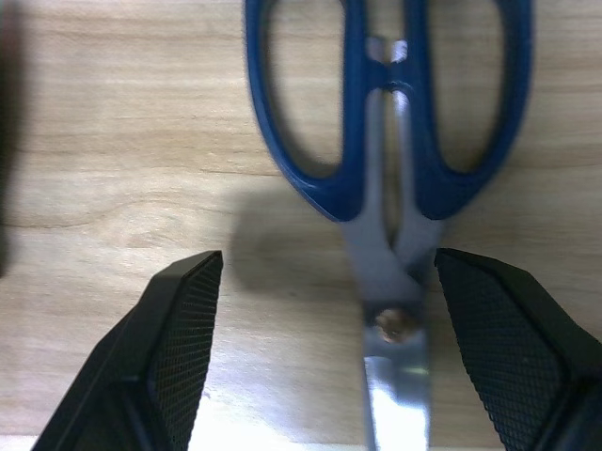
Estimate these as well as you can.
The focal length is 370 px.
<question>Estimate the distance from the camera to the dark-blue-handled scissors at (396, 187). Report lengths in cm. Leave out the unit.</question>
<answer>10.3</answer>
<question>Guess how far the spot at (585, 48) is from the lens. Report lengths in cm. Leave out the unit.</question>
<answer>10.4</answer>
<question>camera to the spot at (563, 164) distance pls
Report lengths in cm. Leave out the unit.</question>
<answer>10.3</answer>
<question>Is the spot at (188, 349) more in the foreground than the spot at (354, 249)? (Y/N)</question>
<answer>Y</answer>
